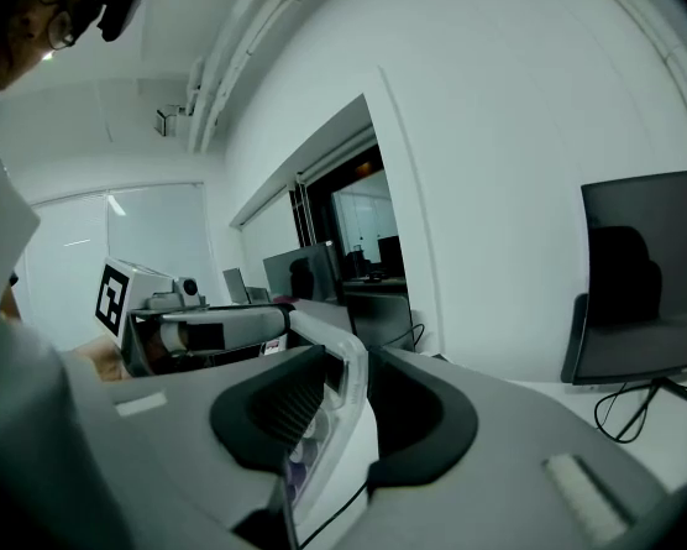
When you look at this picture and think about how far things are from the camera, which would you say is nearer, the spot at (379, 235) or the spot at (483, 320)?
(a) the spot at (483, 320)
(b) the spot at (379, 235)
Answer: (a) the spot at (483, 320)
Out of the spot at (363, 225) and the spot at (193, 134), which is closer in?
(a) the spot at (363, 225)
(b) the spot at (193, 134)
Answer: (a) the spot at (363, 225)
Which one is more in the foreground, the spot at (383, 194) or the spot at (323, 234)?
(a) the spot at (383, 194)
(b) the spot at (323, 234)
Answer: (a) the spot at (383, 194)
Measure the straight-line distance from the spot at (383, 194) to the spot at (363, 225).
(a) 295 millimetres
(b) 208 millimetres
(c) 419 millimetres
Answer: (b) 208 millimetres
Let me know the depth of the spot at (378, 310).
(a) 1232 millimetres
(b) 629 millimetres
Answer: (b) 629 millimetres
How far is the spot at (483, 320) away from the spot at (193, 134)?
(a) 13348 millimetres
(b) 6176 millimetres
(c) 1322 millimetres
(d) 2858 millimetres
Answer: (d) 2858 millimetres
